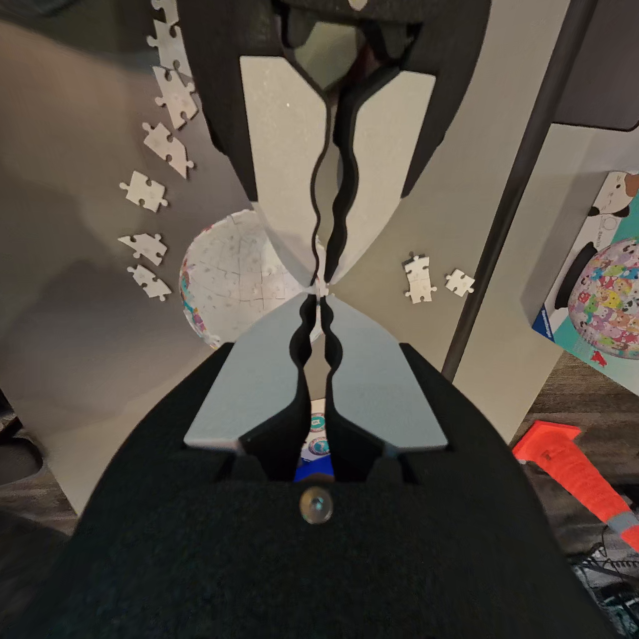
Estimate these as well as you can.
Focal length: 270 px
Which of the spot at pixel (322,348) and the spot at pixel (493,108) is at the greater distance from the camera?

The spot at pixel (322,348)

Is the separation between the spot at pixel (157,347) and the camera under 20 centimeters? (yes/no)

No

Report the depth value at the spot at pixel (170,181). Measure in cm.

25.1 centimeters

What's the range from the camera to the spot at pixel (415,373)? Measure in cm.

8.3 centimeters

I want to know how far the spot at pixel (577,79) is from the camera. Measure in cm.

24.4 centimeters

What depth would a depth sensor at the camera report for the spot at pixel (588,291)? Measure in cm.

30.1 centimeters

